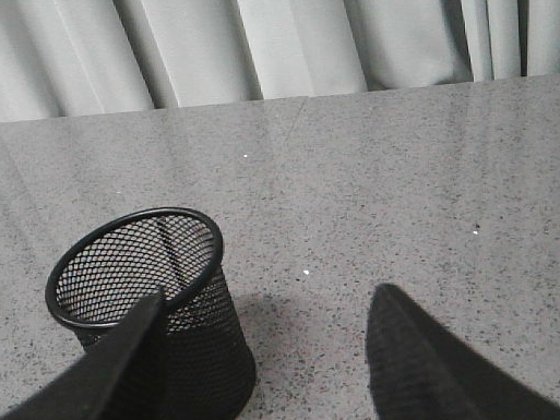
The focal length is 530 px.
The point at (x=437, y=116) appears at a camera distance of 548 millimeters.
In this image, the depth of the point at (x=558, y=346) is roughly 301 millimeters.
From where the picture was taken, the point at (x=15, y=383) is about 351 millimeters away.
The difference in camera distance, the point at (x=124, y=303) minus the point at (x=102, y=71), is -376 millimeters.
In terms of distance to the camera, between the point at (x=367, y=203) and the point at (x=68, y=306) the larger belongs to the point at (x=367, y=203).
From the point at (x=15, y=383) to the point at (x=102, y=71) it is 455 millimeters.
